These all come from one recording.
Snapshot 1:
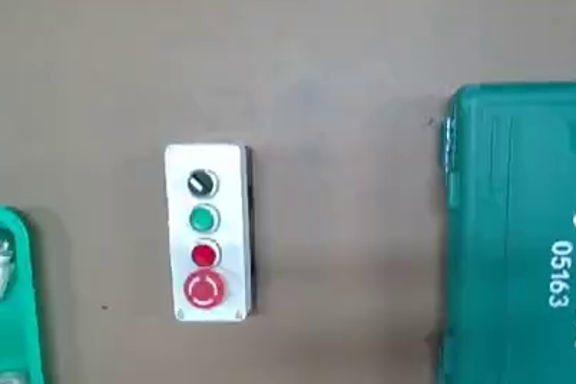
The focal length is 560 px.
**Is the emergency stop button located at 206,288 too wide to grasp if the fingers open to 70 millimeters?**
no

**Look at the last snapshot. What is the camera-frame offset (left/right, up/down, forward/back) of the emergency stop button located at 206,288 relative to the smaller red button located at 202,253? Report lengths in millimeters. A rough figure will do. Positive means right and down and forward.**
4, 34, 0

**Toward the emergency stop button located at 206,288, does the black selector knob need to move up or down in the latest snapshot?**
down

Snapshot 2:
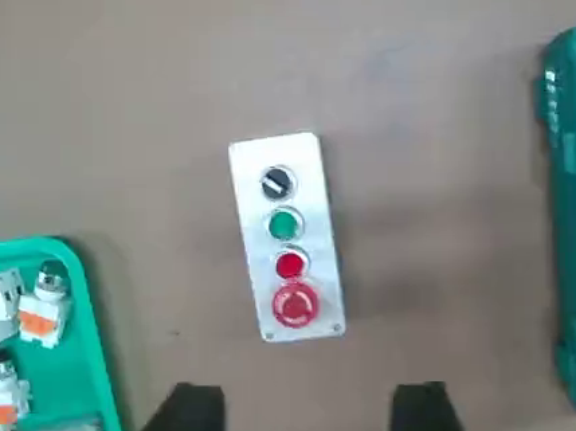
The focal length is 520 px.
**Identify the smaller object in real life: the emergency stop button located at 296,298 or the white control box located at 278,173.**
emergency stop button

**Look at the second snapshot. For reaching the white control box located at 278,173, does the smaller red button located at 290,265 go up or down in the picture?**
up

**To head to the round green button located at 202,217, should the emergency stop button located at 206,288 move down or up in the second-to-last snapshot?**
up

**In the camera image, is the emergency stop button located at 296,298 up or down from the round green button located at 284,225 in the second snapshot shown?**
down

